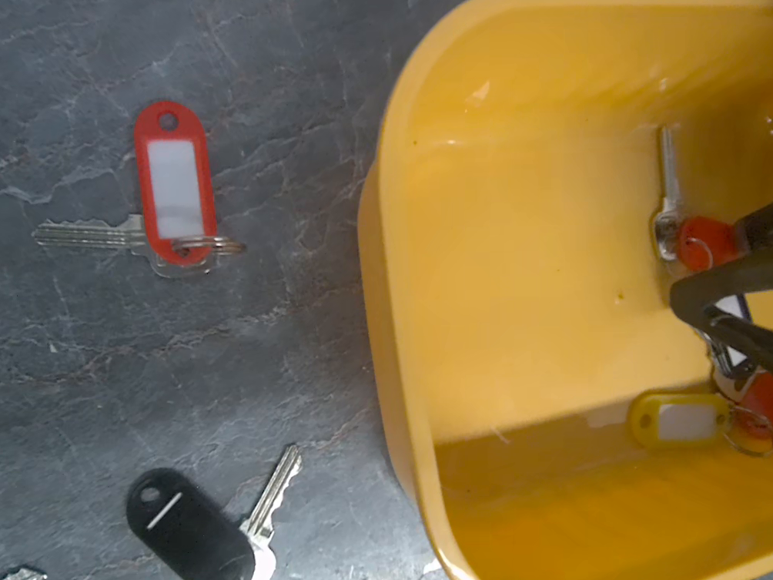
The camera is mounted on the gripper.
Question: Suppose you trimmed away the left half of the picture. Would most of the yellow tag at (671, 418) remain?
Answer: Yes.

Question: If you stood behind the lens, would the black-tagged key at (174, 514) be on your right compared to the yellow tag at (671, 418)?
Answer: No.

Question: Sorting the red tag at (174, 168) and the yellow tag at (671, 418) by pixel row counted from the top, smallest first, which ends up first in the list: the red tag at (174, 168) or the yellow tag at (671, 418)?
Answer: The red tag.

